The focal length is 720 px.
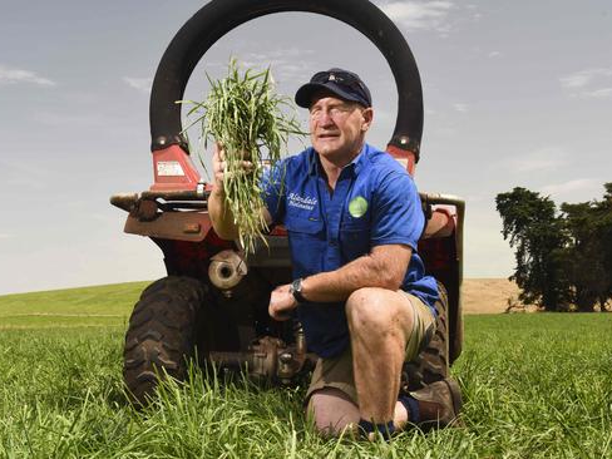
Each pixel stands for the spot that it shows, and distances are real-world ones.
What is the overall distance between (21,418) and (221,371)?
1511 millimetres

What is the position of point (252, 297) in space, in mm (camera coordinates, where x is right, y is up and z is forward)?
(-315, -405, 4274)

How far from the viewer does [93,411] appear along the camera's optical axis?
3.42m

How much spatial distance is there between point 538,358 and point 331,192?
4008 mm

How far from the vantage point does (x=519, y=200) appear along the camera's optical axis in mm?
69776

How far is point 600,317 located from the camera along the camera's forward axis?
99.6 feet

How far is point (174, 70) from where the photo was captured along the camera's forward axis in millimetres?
4836

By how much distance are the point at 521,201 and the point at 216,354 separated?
68.6 meters

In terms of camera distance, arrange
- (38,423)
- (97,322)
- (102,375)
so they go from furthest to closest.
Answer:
(97,322)
(102,375)
(38,423)

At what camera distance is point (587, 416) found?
3.67 meters

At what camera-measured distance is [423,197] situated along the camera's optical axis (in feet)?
12.0

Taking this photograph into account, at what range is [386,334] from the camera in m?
3.14

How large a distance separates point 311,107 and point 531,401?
6.74 feet

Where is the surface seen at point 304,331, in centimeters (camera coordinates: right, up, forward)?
(-1, -53, 374)

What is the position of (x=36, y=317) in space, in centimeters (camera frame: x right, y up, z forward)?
(-1266, -416, 3441)

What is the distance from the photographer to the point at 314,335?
3.60 metres

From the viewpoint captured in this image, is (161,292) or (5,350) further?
(5,350)

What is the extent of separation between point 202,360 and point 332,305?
116cm

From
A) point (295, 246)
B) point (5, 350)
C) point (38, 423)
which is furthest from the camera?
point (5, 350)

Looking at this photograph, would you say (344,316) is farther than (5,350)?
No

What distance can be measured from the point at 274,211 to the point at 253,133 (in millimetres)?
448

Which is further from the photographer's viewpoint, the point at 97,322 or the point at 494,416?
the point at 97,322

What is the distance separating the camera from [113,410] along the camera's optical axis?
386 centimetres
